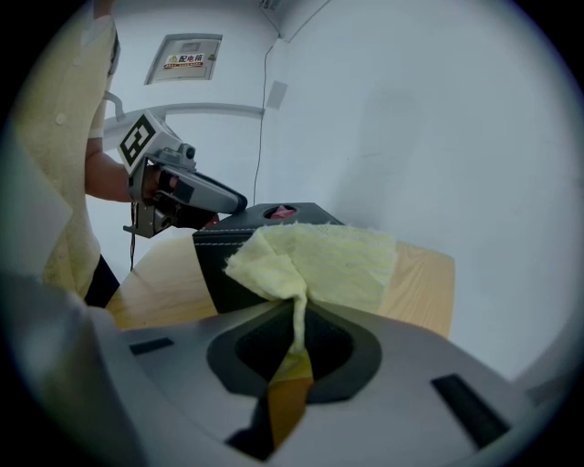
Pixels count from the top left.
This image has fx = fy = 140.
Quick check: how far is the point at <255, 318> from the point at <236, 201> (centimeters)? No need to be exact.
13 centimeters
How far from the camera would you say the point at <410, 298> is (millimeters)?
142 millimeters
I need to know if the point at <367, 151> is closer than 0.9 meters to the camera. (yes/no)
yes
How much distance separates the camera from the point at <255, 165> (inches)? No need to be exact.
35 inches
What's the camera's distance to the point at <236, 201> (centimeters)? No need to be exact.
16 centimeters
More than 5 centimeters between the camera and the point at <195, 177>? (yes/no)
yes
